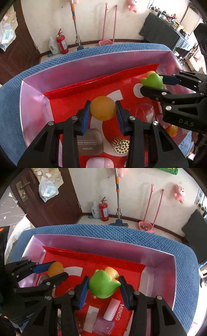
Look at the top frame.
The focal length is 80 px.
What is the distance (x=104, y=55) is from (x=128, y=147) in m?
0.140

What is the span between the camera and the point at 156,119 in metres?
0.129

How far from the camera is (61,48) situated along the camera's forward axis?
96.3cm

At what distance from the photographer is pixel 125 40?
4.263ft

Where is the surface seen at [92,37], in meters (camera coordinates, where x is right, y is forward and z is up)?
(-0.155, 1.092, 0.700)

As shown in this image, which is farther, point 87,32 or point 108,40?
point 108,40

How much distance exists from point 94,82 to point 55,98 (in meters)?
0.076

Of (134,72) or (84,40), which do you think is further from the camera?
(84,40)

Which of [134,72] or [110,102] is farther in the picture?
[134,72]

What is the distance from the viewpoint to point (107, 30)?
3.364ft

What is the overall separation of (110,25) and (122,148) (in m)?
1.285

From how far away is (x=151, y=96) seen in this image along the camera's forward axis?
108mm

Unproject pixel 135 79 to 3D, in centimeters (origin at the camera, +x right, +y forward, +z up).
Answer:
(7.2, 16.4, 0.8)

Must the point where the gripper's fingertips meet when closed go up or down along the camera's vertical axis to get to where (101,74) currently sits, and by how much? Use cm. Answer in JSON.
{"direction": "up", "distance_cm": 4.8}

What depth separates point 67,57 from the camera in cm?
17.8

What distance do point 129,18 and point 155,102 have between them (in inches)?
50.57

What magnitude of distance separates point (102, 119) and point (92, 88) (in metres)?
0.060

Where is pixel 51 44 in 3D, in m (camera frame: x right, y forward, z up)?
(-0.730, 0.870, 0.537)

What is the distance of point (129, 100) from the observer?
14.7 cm

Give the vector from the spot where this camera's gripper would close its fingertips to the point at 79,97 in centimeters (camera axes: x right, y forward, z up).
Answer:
(-4.2, 0.7, 0.8)

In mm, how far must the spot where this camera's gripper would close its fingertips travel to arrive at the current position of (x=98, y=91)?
26

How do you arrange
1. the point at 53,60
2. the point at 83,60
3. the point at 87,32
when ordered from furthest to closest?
the point at 87,32 → the point at 53,60 → the point at 83,60

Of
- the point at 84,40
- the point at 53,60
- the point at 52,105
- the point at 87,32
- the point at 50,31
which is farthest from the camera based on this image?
the point at 84,40

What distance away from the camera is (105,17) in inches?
30.99

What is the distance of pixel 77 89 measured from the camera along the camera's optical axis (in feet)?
0.418

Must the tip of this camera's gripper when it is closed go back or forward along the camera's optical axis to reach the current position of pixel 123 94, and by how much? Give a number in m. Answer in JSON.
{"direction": "forward", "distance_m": 0.020}

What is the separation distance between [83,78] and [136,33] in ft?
5.028
